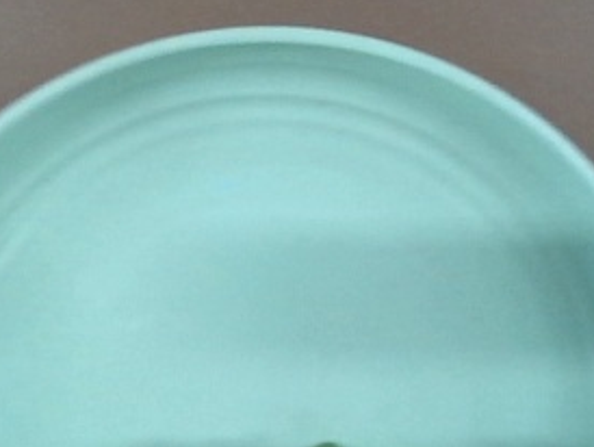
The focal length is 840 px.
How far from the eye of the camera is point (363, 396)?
209 millimetres

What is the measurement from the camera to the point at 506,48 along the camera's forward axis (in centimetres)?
20.6

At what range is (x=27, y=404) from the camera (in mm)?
203

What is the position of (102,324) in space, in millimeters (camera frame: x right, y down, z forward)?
(-47, 25, 202)

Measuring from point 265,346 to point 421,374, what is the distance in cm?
3.9

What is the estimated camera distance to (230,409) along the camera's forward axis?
8.16 inches

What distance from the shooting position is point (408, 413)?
21.0 centimetres

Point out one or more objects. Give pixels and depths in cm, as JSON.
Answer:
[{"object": "green plate", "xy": [259, 231], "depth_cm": 20.2}]

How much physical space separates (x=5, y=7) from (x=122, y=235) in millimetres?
61

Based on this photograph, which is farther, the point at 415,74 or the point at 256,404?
the point at 256,404

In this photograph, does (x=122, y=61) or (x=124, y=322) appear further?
(x=124, y=322)

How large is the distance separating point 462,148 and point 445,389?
0.199ft

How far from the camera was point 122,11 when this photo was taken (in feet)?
0.654

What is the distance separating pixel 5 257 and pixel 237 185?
0.057m

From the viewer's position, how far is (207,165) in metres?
0.197

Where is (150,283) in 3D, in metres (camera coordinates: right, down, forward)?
(-0.035, 0.014, 0.202)

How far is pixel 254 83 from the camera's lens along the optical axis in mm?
187

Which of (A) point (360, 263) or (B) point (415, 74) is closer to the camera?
(B) point (415, 74)
